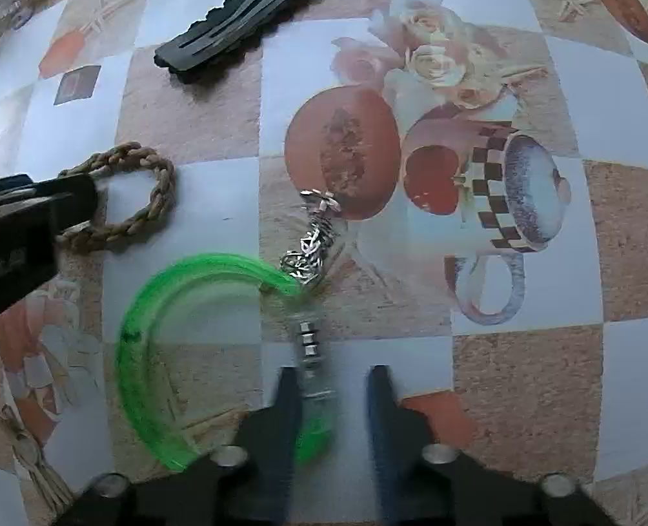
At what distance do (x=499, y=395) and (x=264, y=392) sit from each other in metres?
0.081

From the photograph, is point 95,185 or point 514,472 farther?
point 95,185

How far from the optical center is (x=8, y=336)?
0.135 metres

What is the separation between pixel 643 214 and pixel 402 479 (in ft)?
0.489

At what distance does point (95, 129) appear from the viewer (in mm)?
146

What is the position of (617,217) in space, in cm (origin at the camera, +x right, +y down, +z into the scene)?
(12.0, -2.0, 12.9)

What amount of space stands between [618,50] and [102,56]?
0.260 metres

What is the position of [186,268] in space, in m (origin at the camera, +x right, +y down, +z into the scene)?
(-0.048, 0.002, 0.135)

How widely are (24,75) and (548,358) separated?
0.288 m

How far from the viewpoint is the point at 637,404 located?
118 mm

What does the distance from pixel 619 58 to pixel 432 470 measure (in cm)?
20.8

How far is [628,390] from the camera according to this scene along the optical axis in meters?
0.119

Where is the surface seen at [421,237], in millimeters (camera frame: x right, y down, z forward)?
(33, -9, 132)

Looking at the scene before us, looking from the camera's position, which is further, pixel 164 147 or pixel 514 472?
pixel 164 147

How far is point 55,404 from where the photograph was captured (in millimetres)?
129

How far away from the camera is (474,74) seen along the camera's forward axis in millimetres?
141

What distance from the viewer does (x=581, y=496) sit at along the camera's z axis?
5.7 cm

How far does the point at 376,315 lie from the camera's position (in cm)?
12.9

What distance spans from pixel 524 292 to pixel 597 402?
5.6 cm

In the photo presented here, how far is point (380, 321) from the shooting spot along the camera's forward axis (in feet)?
0.422
